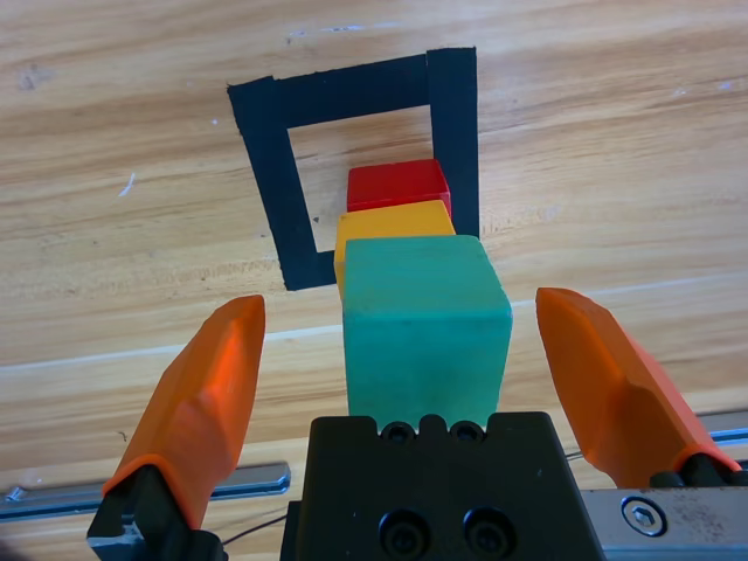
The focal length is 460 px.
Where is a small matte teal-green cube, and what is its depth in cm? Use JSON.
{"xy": [427, 310], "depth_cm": 10.8}
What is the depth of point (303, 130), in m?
0.199
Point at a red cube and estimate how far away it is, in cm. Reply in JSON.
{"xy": [406, 181], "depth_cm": 18.8}
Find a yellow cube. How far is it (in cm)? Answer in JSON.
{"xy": [416, 219], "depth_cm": 16.3}
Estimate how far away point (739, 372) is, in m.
0.286
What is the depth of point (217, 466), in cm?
10.1
